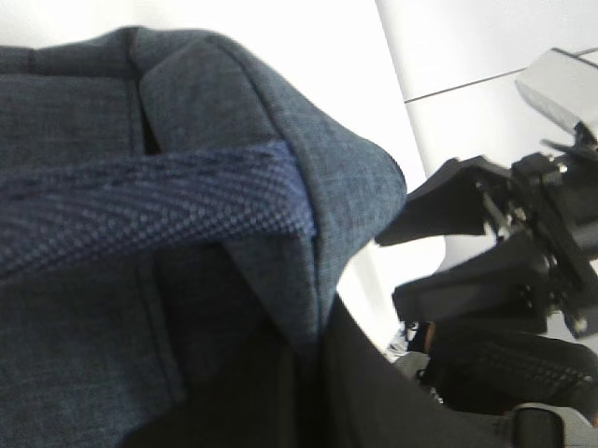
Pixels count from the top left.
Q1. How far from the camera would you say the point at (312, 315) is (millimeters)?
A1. The point at (312, 315) sits about 89 millimeters away.

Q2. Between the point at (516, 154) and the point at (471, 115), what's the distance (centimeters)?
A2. My estimate is 9.0 centimeters.

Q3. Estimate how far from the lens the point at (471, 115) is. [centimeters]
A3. Looks like 72.6 centimeters.

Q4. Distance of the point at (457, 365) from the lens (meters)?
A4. About 1.133 meters.

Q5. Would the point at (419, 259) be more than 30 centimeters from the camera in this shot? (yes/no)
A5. yes

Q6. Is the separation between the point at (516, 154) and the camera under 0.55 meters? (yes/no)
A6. no

